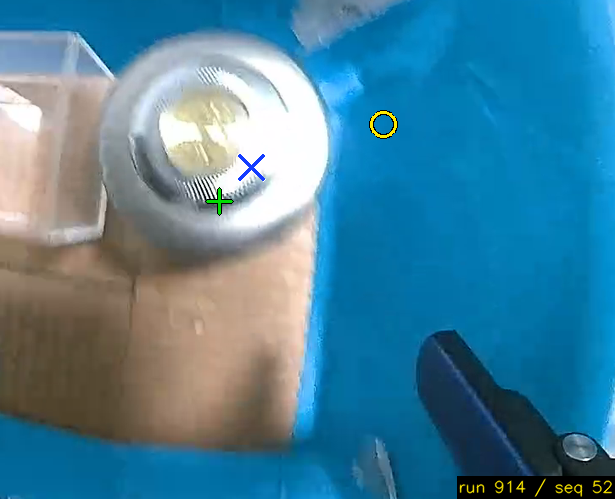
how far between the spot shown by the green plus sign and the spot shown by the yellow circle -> That's roughly 0.066 m.
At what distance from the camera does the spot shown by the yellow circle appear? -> The spot shown by the yellow circle sits about 0.170 m away.
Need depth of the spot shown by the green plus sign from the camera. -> It's roughly 0.136 m from the lens.
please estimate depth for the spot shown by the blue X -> 0.136 m, roughly.
